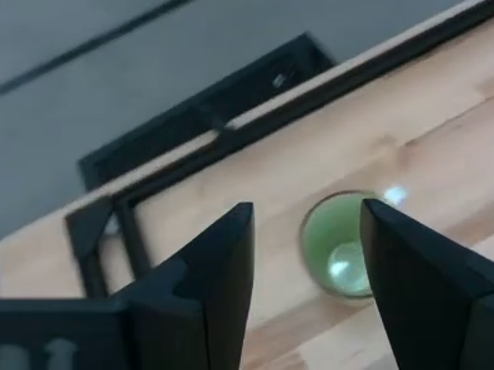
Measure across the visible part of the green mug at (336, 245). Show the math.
Actual span ~ 8.2 cm
Edge pixels: (334, 293), (339, 192)
Span in the image = sqrt((339 - 334)**2 + (293 - 192)**2) = 101 px
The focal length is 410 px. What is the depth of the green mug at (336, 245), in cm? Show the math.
Distance from the camera = focal length * actual span / span in the image = 410 * 8.2 / 101 = 33.3 cm
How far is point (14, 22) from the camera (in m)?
2.118
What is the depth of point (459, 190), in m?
0.440
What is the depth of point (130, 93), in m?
1.729
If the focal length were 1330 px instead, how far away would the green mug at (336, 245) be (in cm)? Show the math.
Distance from the camera = focal length * actual span / span in the image = 1330 * 8.2 / 101 = 108.0 cm
